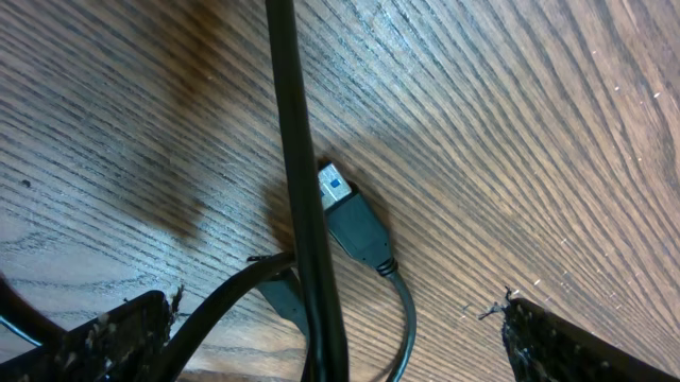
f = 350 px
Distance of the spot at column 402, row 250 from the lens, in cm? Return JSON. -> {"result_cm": 13.3}
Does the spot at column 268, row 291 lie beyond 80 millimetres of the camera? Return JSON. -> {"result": true}
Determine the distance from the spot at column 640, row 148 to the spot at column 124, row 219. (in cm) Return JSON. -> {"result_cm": 19.0}
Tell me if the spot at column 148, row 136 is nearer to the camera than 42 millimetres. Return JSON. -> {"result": false}
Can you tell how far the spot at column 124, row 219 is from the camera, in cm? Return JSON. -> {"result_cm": 10.4}
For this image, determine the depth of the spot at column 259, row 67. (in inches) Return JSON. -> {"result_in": 3.7}
